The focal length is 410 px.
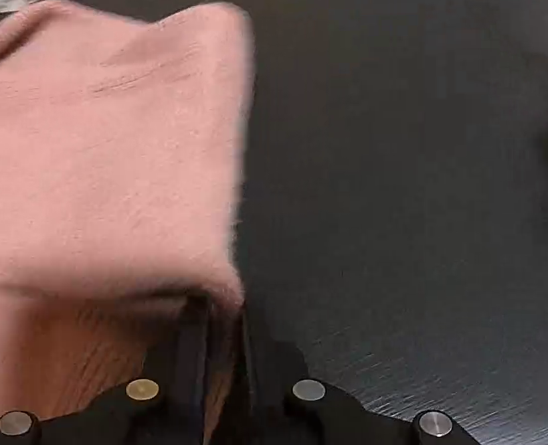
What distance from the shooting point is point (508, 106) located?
0.703ft

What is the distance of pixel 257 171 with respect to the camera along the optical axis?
19.1 cm

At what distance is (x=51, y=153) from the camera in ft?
0.541

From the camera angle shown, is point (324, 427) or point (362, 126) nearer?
point (324, 427)

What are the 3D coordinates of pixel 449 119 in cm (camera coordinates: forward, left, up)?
(20.8, -9.8, 5.5)

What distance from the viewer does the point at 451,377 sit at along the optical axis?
135 mm

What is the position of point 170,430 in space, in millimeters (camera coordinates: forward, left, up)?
(70, 19, -40)

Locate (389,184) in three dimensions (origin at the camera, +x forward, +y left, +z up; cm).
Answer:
(18.5, -5.4, 1.7)

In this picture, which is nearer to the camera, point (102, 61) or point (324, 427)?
point (324, 427)

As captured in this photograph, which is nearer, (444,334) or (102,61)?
(444,334)

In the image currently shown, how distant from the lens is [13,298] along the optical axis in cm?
12.9

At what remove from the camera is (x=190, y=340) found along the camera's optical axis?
3.69 inches

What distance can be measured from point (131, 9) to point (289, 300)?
0.924 feet

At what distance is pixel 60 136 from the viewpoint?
0.171m

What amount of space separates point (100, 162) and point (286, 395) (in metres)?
0.128

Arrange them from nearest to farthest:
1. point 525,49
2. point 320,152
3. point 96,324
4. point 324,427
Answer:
point 324,427, point 96,324, point 320,152, point 525,49

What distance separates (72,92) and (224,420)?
17.6 centimetres

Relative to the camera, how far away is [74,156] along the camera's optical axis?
16.4cm

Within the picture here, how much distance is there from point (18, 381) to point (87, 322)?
0.114 ft

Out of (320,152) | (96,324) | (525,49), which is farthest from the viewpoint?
(525,49)

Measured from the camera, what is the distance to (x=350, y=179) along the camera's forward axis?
18.7cm

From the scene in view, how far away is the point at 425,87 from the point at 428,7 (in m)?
0.112
